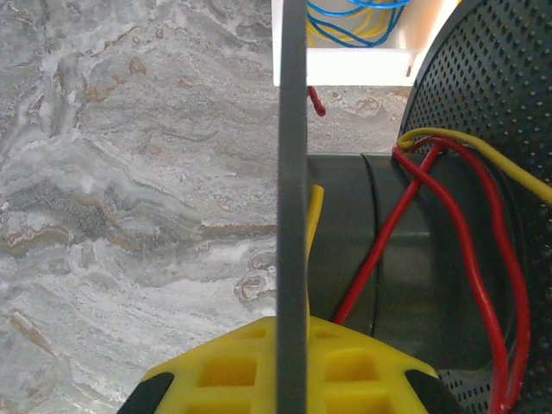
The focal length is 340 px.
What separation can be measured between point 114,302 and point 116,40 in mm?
227

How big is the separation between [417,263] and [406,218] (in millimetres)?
14

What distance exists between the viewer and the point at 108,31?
287mm

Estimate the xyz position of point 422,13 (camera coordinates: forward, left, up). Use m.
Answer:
(0.244, -0.103, 0.142)

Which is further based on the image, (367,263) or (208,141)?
(208,141)

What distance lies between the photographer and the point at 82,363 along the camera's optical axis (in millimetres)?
295

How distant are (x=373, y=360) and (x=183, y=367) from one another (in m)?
0.037

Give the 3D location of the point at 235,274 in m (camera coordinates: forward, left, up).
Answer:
(0.297, 0.039, -0.059)

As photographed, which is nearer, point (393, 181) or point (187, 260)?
point (393, 181)

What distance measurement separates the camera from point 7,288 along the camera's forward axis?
0.954 feet

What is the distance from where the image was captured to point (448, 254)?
0.337ft

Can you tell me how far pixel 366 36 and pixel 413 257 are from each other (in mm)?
233

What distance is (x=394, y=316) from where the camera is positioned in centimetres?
10.1

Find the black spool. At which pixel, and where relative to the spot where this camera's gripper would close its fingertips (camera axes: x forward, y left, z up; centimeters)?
(405,259), offset (0.9, -3.6, 1.9)

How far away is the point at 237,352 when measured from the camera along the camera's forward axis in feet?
0.234

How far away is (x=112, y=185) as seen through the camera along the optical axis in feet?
0.955

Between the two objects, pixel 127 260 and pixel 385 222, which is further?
pixel 127 260

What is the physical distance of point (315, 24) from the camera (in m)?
0.265
